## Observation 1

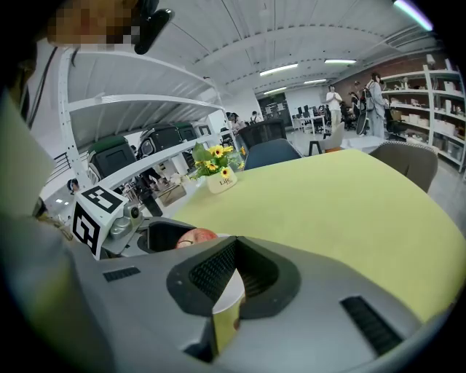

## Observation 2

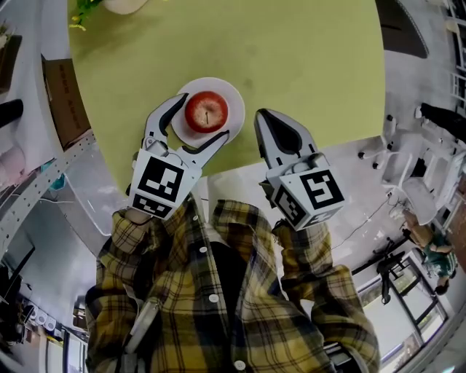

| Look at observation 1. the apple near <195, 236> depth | 154 mm. |
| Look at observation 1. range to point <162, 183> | 3384 mm. |
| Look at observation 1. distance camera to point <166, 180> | 3633 mm. |
